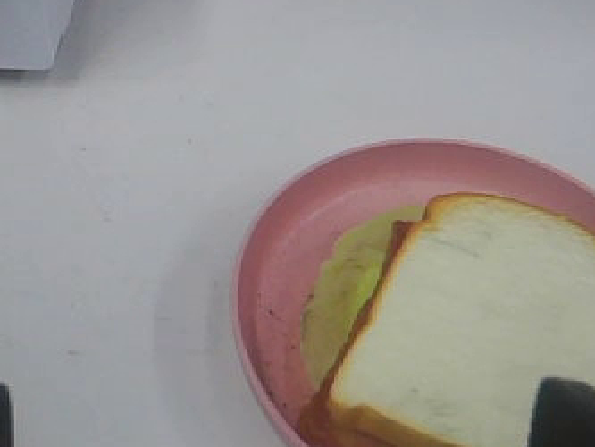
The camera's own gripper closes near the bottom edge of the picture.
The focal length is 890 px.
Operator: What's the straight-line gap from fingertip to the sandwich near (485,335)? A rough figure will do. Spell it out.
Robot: Twenty-six centimetres.
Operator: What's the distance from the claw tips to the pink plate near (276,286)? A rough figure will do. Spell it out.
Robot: Thirty centimetres.
